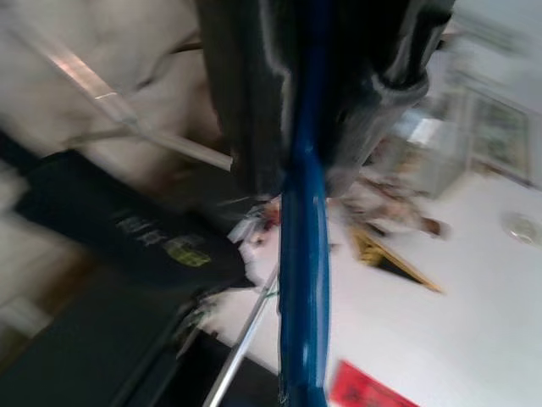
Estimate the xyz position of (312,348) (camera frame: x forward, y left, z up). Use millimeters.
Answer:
(71, -9, -30)

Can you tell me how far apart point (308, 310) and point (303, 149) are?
1.34 inches

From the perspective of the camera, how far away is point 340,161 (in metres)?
0.076

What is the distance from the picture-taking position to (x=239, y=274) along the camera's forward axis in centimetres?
84.5

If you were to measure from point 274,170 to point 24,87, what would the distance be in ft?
3.294

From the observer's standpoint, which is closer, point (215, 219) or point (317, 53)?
point (317, 53)

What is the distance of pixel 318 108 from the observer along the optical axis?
2.64 inches

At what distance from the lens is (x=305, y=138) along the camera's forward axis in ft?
0.231

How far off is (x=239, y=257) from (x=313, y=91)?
2.683ft

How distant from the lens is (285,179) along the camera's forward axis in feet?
0.260

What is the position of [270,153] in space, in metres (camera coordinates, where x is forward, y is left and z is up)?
(0.071, 0.000, 0.011)

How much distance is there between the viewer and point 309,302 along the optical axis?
7.1 centimetres

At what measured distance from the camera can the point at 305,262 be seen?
72 mm

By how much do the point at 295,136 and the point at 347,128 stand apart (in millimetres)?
11

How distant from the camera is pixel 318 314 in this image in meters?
0.072
